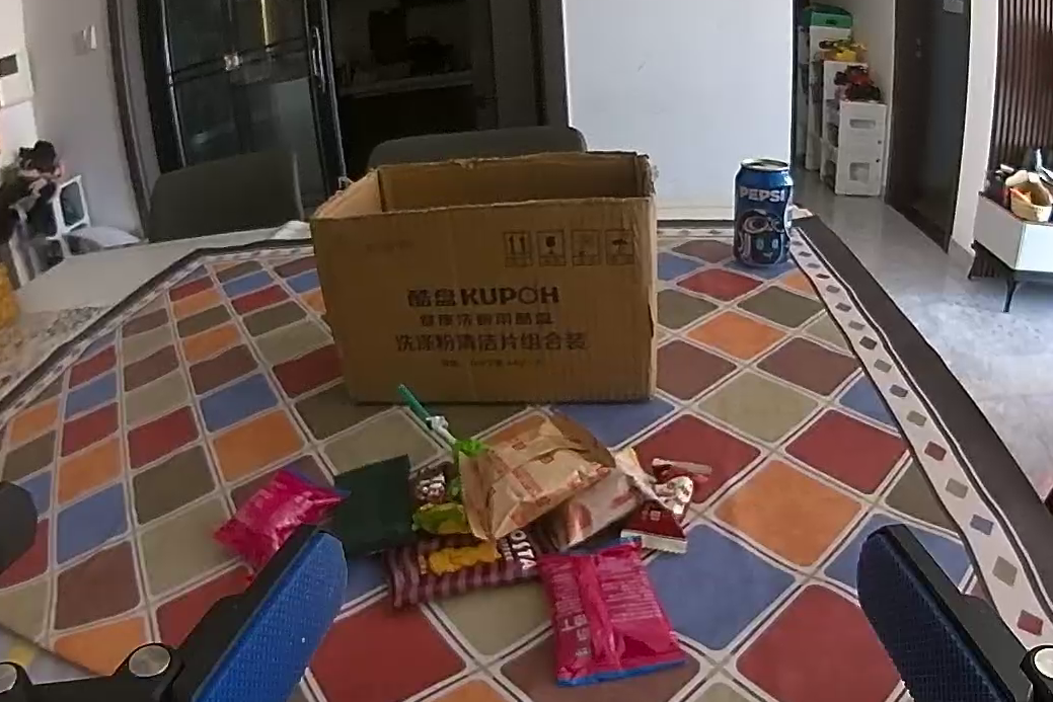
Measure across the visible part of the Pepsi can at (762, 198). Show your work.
True size ≈ 11.6 cm
Opposite edges: (761, 267), (764, 158)
Size in the image = √((764 - 761)² + (267 - 158)²) = 109 px
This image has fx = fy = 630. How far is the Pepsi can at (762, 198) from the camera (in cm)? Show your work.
Distance from the camera = focal length · true size / size in the image = 630 · 11.6 / 109 = 67.0 cm
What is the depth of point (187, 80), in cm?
163.9
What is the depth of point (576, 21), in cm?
144.1
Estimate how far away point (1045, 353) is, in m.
1.834
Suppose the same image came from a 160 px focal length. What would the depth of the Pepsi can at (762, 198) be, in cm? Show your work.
Distance from the camera = focal length · true size / size in the image = 160 · 11.6 / 109 = 17.0 cm
